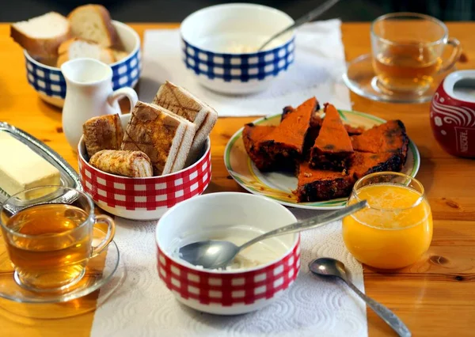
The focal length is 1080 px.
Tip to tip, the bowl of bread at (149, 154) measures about 15 centimeters.
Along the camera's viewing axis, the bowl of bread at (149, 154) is 106 centimeters out.
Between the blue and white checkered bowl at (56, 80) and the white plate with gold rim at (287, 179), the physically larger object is the white plate with gold rim.
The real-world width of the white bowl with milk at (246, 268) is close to 13 centimeters.
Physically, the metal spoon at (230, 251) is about 17 centimeters in length.
